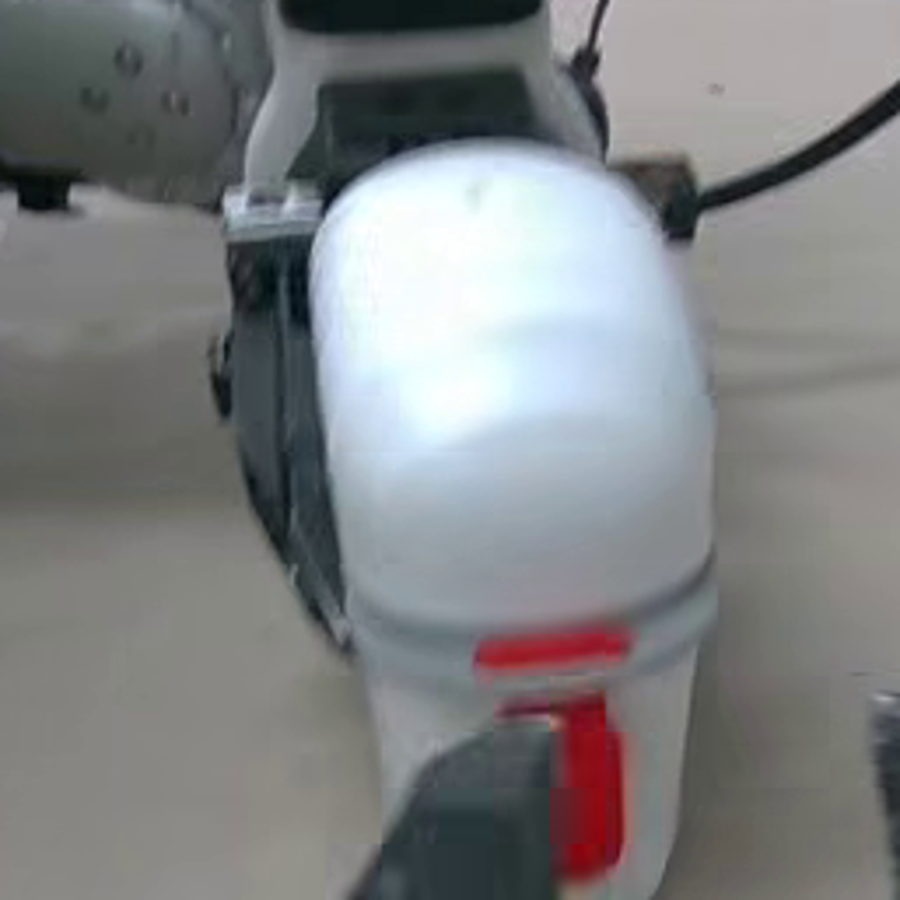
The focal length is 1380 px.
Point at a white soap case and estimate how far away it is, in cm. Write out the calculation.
Location: (513, 478)
Edge pixels: (340, 564), (712, 520)
Apparent size = sqrt((712 - 340)**2 + (564 - 520)**2) = 375 px
True size ~ 4.2 cm
Depth = focal length * true size / apparent size = 1380 * 4.2 / 375 = 15.5 cm
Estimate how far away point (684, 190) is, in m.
0.243
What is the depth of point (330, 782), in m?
0.232
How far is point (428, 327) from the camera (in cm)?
14.9
